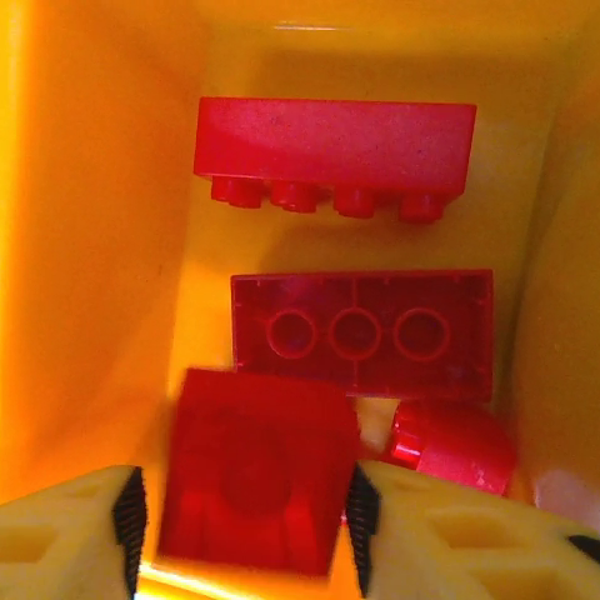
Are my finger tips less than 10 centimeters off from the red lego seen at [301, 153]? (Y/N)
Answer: Y
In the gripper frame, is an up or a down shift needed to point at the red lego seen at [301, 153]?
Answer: up
